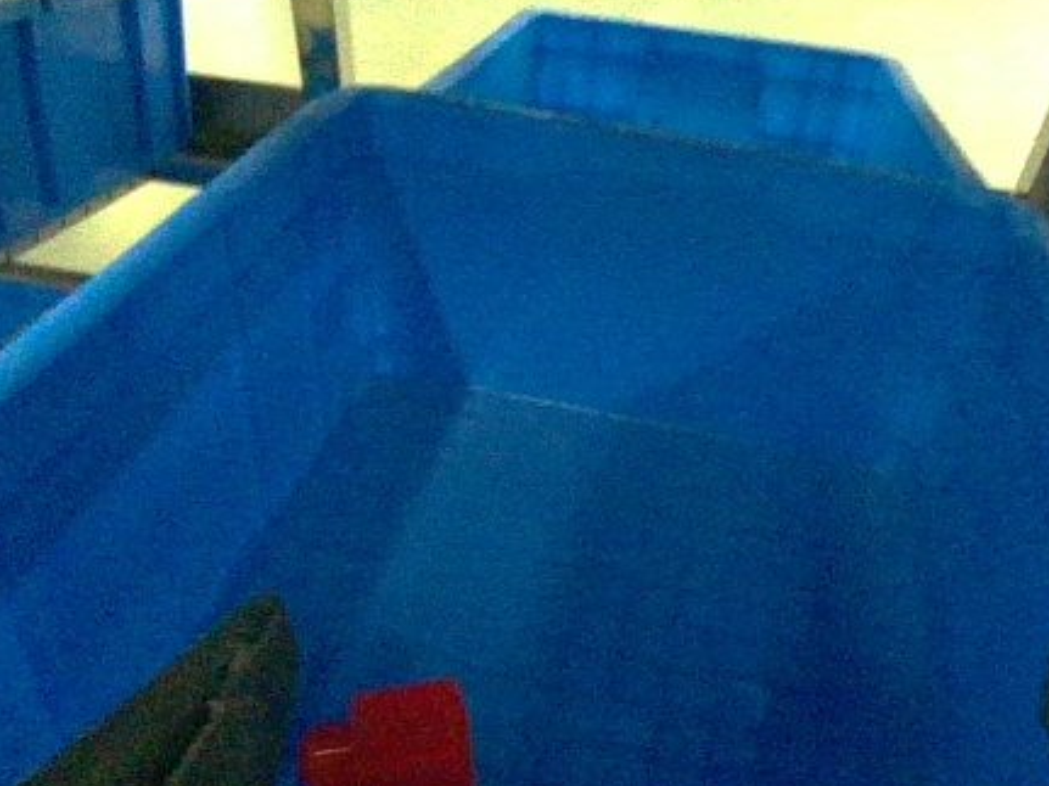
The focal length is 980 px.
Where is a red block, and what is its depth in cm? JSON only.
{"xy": [395, 743], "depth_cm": 34.2}
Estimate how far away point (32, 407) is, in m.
0.262
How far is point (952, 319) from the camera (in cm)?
45.9
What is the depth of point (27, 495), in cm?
26.4
